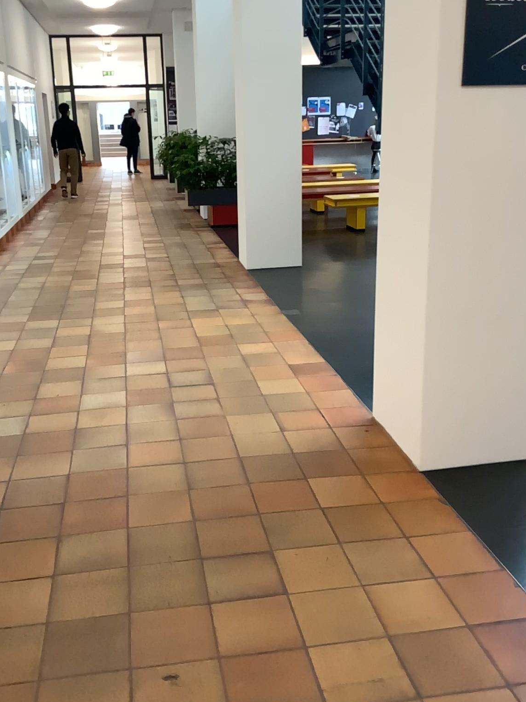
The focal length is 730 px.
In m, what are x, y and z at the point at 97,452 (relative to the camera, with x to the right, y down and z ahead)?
(-0.78, 0.47, 3.44)

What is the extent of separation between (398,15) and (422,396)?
156 cm

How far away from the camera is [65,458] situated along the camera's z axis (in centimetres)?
337

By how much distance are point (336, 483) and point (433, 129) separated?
4.90 ft

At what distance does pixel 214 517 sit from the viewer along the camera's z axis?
113 inches

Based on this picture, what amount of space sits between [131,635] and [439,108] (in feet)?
7.09

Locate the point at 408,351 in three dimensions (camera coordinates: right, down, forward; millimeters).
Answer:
(650, 1, 3305)

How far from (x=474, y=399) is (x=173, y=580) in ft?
4.94

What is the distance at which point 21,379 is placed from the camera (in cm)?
446

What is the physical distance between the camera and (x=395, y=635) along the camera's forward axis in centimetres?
223

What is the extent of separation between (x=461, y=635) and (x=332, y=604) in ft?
1.28

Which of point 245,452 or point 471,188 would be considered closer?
point 471,188

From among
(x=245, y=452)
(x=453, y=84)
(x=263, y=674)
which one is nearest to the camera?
(x=263, y=674)

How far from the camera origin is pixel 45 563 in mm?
2593

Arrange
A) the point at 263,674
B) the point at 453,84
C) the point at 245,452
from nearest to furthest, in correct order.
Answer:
1. the point at 263,674
2. the point at 453,84
3. the point at 245,452

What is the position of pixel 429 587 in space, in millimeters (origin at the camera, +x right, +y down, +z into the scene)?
(542, 767, 2454)

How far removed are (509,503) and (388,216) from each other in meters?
1.31

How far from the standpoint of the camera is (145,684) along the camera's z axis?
6.72 ft

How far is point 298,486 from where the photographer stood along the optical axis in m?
3.11

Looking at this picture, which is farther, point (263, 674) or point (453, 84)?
point (453, 84)

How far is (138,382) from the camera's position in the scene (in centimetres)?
432

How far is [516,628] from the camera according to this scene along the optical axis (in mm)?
2256
